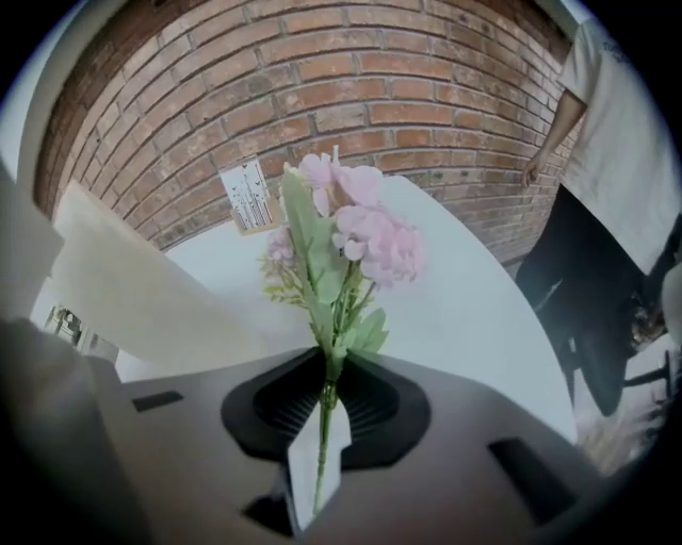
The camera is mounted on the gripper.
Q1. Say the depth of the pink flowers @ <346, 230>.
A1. Its depth is about 7.9 centimeters.

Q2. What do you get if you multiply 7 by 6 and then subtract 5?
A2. 37

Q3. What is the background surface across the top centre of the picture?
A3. a brick wall

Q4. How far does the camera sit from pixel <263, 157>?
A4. It's roughly 30.2 centimeters from the lens.

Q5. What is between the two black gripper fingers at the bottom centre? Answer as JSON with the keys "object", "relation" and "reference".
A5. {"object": "green flower stem", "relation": "between", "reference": "black gripper fingers"}

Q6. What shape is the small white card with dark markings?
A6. rectangular

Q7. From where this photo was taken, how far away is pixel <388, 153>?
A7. Maybe 33.4 centimeters.

